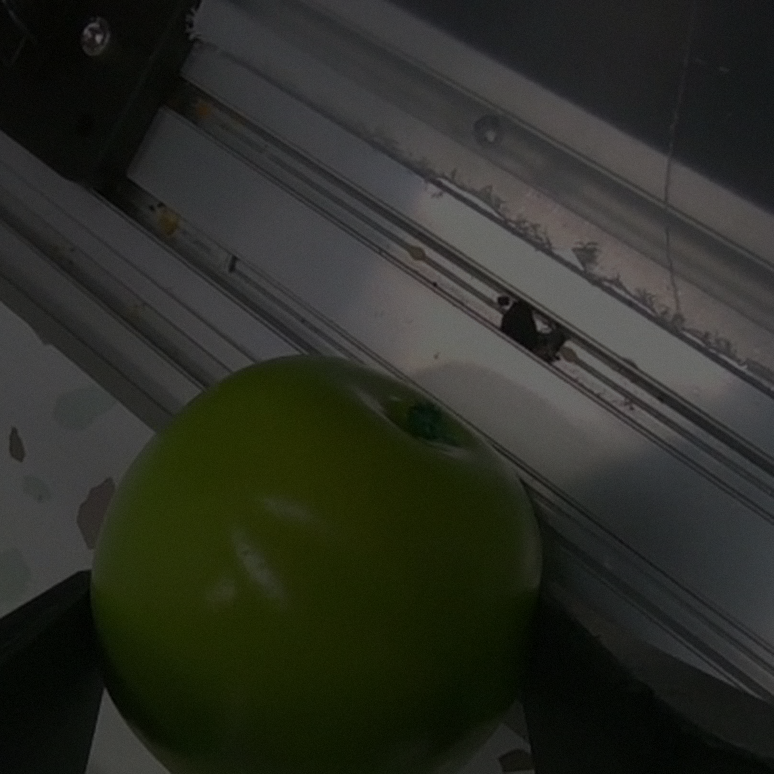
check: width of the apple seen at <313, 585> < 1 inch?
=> No.
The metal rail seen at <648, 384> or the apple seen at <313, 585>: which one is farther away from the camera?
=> metal rail
